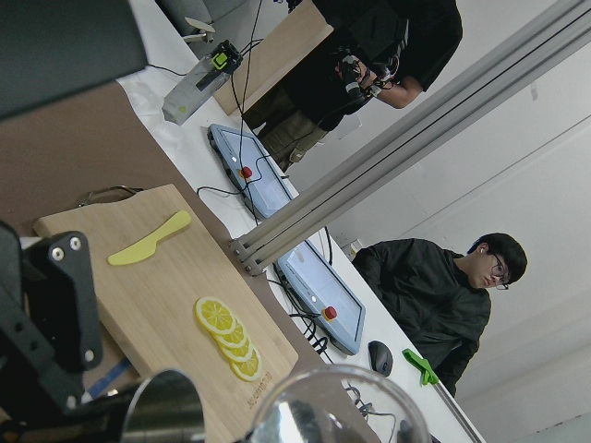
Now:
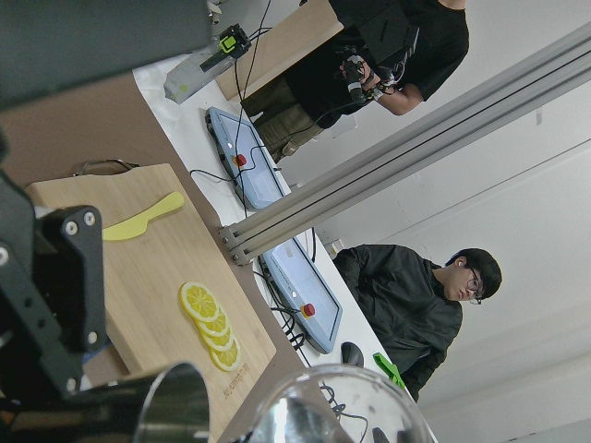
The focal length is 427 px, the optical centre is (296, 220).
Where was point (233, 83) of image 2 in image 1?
[231, 98]
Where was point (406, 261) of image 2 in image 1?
[426, 254]
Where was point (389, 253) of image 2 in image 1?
[408, 247]
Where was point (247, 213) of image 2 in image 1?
[258, 223]
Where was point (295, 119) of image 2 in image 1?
[297, 125]
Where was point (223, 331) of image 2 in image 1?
[242, 342]
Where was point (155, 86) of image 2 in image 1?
[154, 111]
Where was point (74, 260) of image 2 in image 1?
[65, 286]
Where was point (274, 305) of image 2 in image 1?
[294, 311]
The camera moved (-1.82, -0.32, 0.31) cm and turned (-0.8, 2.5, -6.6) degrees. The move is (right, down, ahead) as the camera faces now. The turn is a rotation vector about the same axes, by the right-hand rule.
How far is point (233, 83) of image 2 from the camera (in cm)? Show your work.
Match in image 1: (231, 98)
Lens distortion: small
With the camera's turn undone = (231, 98) rotated by (0.8, -2.5, 6.6) degrees = (227, 83)
Disparity in x = 227 - 233 = -6 px, too small to triangulate
Depth ≈ 127.9 cm
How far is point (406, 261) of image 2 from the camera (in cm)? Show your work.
Match in image 1: (426, 254)
Lens distortion: small
With the camera's turn undone = (426, 254) rotated by (0.8, -2.5, 6.6) degrees = (401, 261)
Disparity in x = 401 - 406 = -5 px, too small to triangulate
Depth ≈ 182.8 cm
